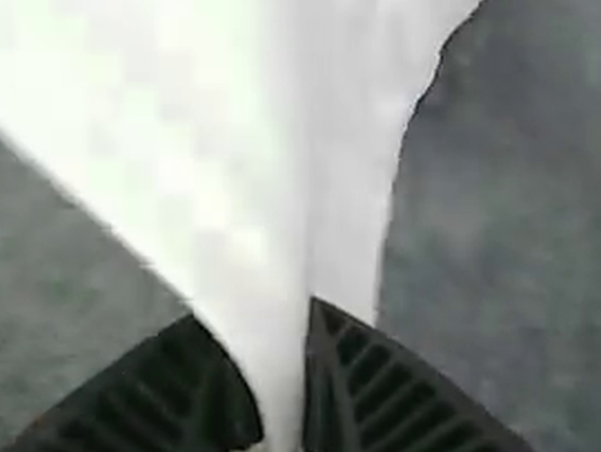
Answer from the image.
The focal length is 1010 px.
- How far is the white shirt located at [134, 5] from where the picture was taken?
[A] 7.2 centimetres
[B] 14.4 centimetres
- B
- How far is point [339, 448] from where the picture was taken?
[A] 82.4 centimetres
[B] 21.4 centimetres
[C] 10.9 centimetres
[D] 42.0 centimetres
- C
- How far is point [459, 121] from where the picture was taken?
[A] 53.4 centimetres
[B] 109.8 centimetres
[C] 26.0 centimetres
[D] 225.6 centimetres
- C
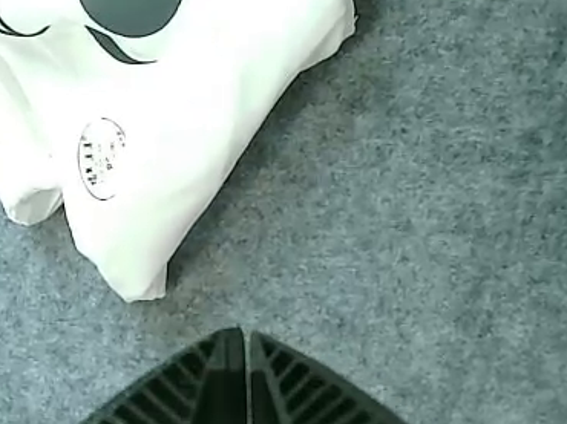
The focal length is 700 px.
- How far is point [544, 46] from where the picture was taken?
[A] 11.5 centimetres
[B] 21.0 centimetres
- B
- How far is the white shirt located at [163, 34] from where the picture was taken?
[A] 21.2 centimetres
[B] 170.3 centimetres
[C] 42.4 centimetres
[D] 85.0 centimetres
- A
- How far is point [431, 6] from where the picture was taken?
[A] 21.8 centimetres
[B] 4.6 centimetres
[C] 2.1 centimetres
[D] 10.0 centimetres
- A
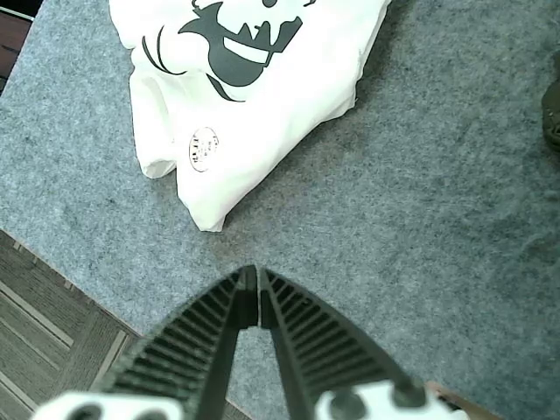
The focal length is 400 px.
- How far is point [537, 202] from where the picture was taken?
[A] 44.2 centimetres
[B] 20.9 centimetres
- B
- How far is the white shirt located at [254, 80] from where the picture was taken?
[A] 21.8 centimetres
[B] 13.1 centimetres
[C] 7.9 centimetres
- A
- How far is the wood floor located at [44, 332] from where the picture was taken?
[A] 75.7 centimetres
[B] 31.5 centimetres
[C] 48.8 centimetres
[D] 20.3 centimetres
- A
